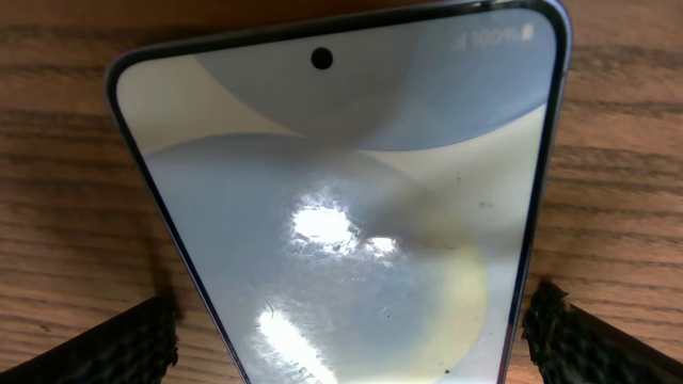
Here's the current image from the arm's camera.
The fingertips will meet the phone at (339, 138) after a gripper-frame move of 0 cm to the right, 5 cm up and 0 cm back.
